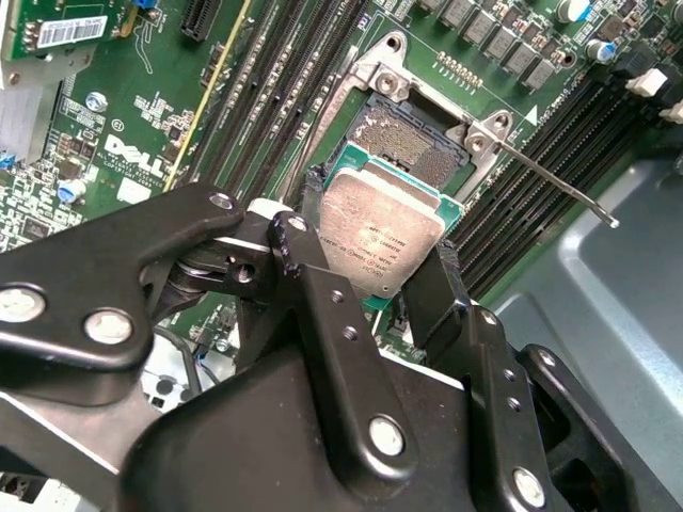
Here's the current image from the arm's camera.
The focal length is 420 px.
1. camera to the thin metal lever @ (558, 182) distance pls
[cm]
14.1 cm
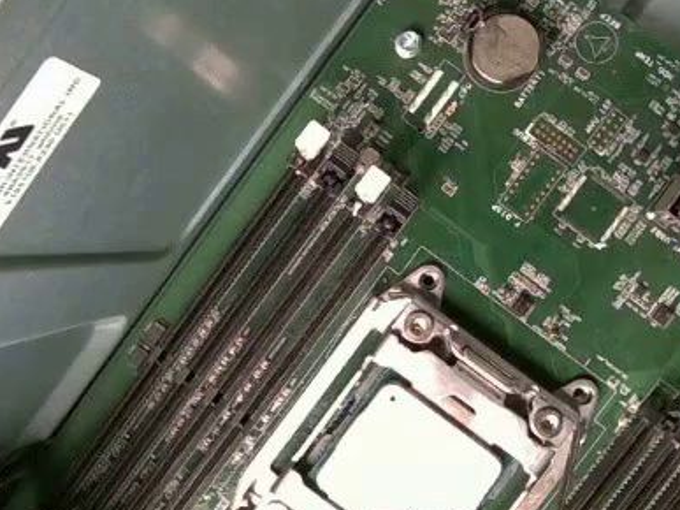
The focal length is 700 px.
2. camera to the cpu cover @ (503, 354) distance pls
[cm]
20.3 cm
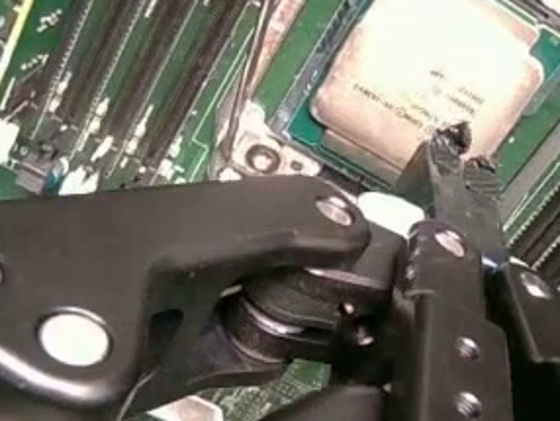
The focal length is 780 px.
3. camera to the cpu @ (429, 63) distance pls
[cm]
17.0 cm
